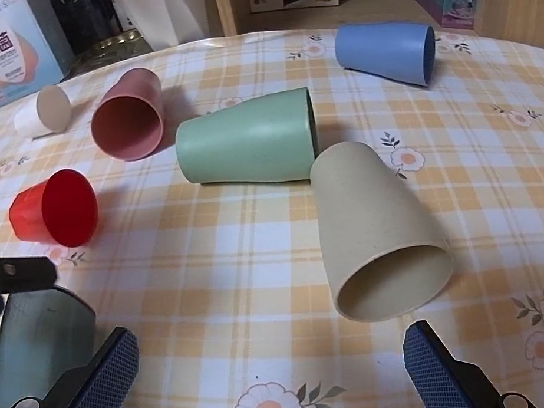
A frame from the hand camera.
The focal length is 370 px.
Operator: If the teal cup at (261, 138) were turned to face away from the red cup at (55, 210), which way would it face in the image, right or left?
A: right B: left
Robot: A: right
Operator: Suppose the red cup at (55, 210) moved straight down the image without any sideways drift. Would it end up in the right half of the frame?
A: yes B: no
Robot: B: no
Operator: If the goal is to get the blue-white box at (9, 48) nearer the photo's vertical midline, should I tap its right or left side?
A: left B: right
Robot: A: left
Operator: Turn the image a quarter turn anticlockwise: which of the teal cup at (261, 138) or the red cup at (55, 210) is then nearer the left-hand edge?
A: the red cup B: the teal cup
Robot: B: the teal cup
Operator: Is it false that the blue-white box at (9, 48) sits left of the photo's centre?
A: yes B: no
Robot: B: no
Operator: If the aim is to nudge the teal cup at (261, 138) so it ends up further from the beige cup at (406, 244), should the gripper contact the teal cup at (261, 138) on its right or left side from the camera's perspective?
A: left B: right
Robot: B: right
